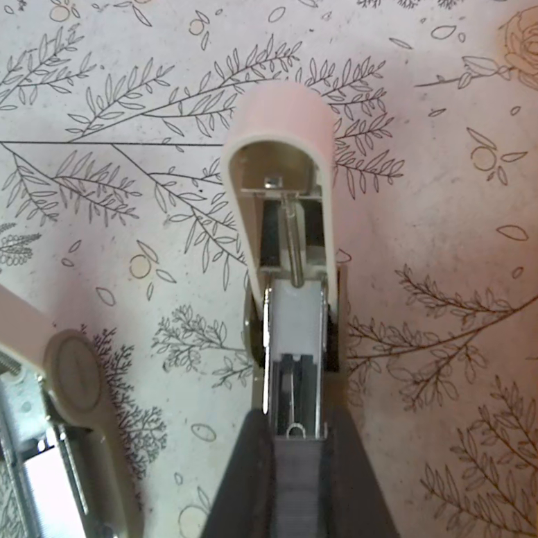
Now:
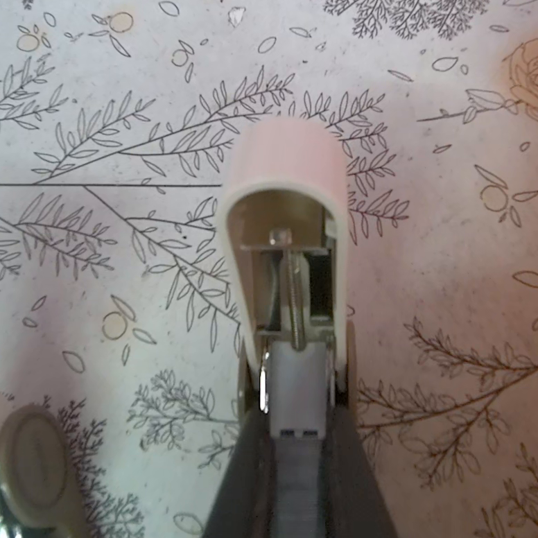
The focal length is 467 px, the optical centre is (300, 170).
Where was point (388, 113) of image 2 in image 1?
[388, 79]
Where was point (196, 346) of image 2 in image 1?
[211, 286]
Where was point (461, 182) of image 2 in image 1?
[453, 144]
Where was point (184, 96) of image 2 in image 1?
[200, 63]
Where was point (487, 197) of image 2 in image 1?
[476, 158]
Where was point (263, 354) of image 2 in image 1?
[266, 289]
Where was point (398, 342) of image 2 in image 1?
[390, 286]
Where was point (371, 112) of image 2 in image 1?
[372, 78]
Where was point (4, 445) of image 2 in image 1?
[50, 358]
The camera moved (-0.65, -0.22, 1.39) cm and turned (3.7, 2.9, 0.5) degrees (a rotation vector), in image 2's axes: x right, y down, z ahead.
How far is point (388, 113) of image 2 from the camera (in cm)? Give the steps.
Match in image 1: (388, 79)
Lens distortion: small
Without the rotation = (388, 79) rotated by (-3.7, -2.9, -0.5) degrees = (362, 110)
Disparity in x = 362 − 388 = -26 px
Pixels from centre = 362 − 300 = 62 px
Depth = (focal length × move right − pixels from centre × move ahead) / disparity = (467 × (-0.65) − 62 × 1.39) / (-26) = (-303.55 − 86.18) / (-26) = -389.73 / (-26) = 15.0 cm
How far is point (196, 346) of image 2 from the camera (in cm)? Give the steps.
Match in image 1: (211, 286)
Lens distortion: small, but non-square pixels can throw off triangulation
Estimated depth ≈ 13.3 cm
